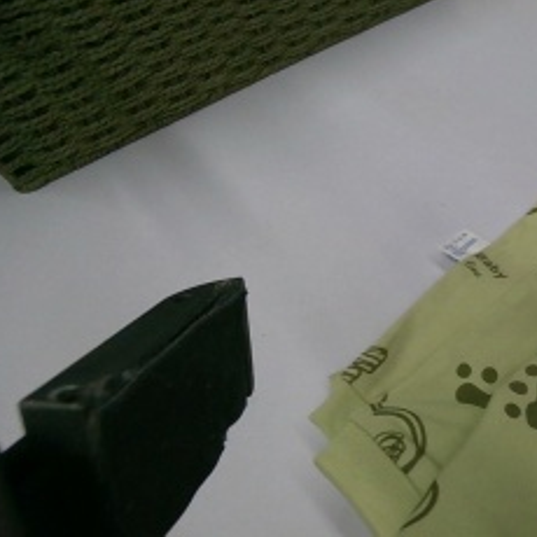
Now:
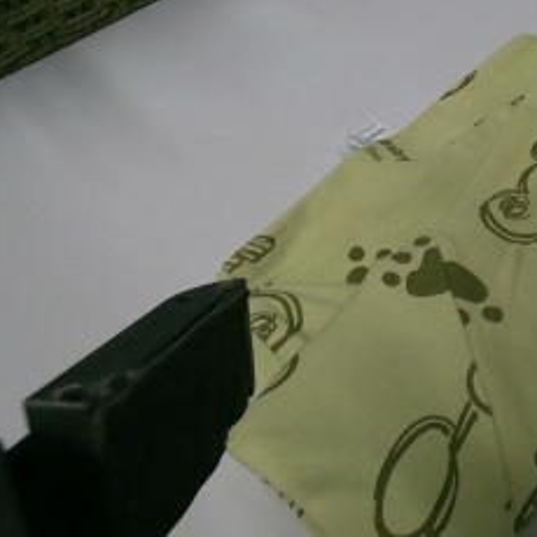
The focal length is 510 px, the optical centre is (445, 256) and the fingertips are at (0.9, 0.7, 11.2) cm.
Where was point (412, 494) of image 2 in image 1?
out of view
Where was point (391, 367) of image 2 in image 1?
[525, 504]
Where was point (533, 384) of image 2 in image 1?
out of view
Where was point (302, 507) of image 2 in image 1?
out of view
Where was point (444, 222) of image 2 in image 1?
out of view
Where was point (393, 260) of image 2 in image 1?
[511, 389]
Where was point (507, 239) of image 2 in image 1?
out of view
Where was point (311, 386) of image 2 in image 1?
[454, 518]
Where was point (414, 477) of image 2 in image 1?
out of view
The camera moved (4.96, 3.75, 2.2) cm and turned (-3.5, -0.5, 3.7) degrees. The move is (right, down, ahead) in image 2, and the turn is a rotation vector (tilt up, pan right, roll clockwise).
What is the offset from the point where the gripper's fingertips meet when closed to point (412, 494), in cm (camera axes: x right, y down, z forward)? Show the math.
Same point in image 1: out of view, so can't triangulate
Depth ≈ 12.3 cm
Right of the camera = (x - centre x) × depth / focal length = (412 - 445) × 12.3 / 510 = -0.8 cm
Down from the camera = (y - centre y) × depth / focal length = (494 - 256) × 12.3 / 510 = 5.7 cm
From the fingertips = (right, down, depth) - fingertips = (-0.8, 5.7, 12.3) - (0.9, 0.7, 11.2) = (-1.7, 5.0, 1.1) cm
Between the fingers? no
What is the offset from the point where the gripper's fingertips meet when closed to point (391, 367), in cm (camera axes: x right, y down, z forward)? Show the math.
Same point in image 1: (525, 504)
Lens distortion: small
Corrected for the turn = (525, 504) rotated by (3.5, 0.5, -3.7) degrees = (542, 461)
Shift in x = 542 - 391 = 151 px
Pixels from centre = 542 - 445 = 97 px
Depth = (focal length × move right - pixels from centre × move ahead) / shift = (510 × 4.96 - 97 × 2.2) / 151 = (2529.6 - 213.4) / 151 = 2316.2 / 151 = 15.3 cm
Right of the camera = (x - centre x) × depth / focal length = (391 - 445) × 15.3 / 510 = -1.6 cm
Down from the camera = (y - centre y) × depth / focal length = (367 - 256) × 15.3 / 510 = 3.3 cm
From the fingertips = (right, down, depth) - fingertips = (-1.6, 3.3, 15.3) - (0.9, 0.7, 11.2) = (-2.5, 2.6, 4.1) cm
Between the fingers? no
